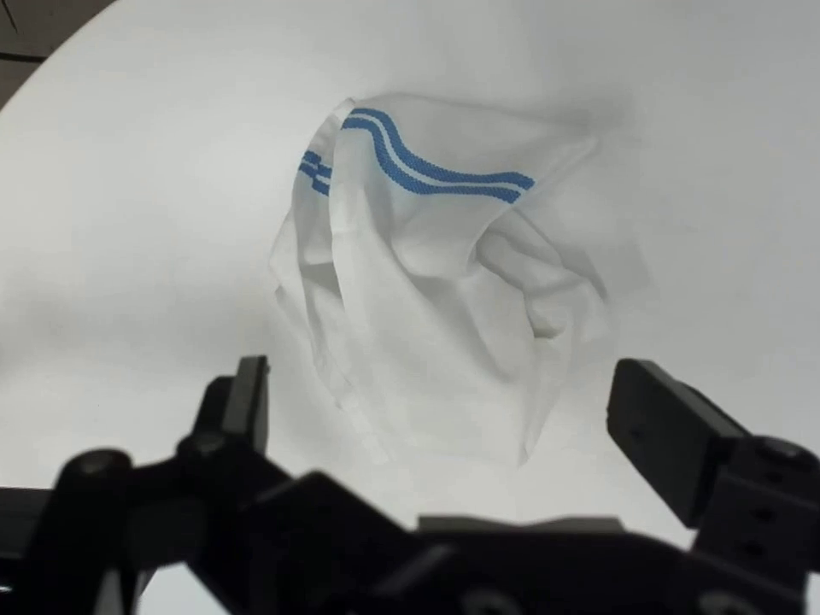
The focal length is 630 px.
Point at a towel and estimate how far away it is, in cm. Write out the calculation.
Pixel: (441, 310)
Edges: (425, 449), (456, 104)
Size in the image = √((456 - 425)² + (449 - 104)²) = 346 px
Physical size ≈ 23.1 cm
Depth = focal length × physical size / size in the image = 630 × 23.1 / 346 = 42.1 cm
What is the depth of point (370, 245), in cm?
37.9
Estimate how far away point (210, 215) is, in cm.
44.5
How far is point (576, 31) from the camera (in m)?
0.383
